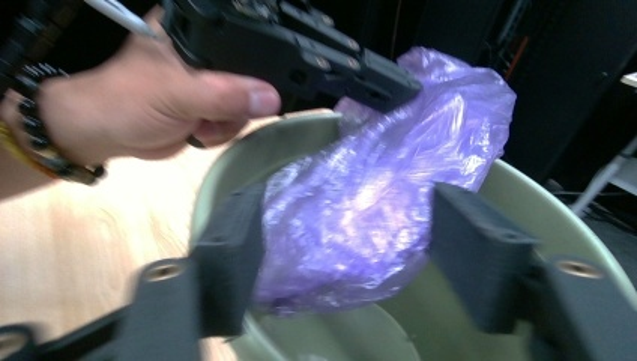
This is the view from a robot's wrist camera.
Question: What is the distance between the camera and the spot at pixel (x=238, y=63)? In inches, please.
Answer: 6.0 inches

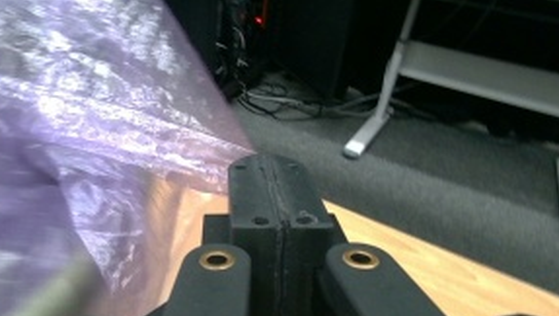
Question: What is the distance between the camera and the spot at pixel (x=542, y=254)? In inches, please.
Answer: 56.2 inches

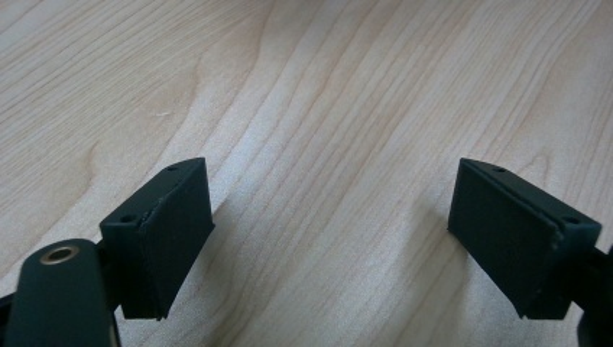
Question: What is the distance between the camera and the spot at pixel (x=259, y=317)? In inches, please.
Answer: 3.6 inches

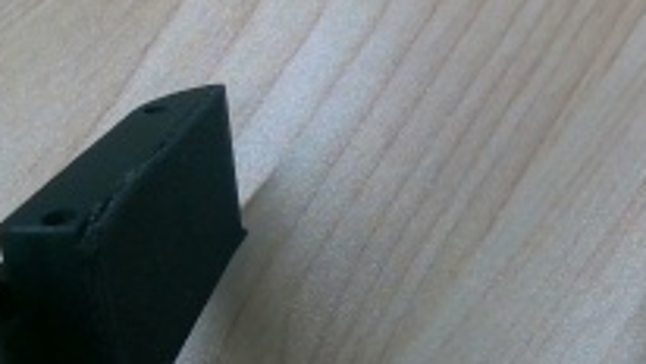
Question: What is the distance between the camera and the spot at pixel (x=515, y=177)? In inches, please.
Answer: 4.1 inches

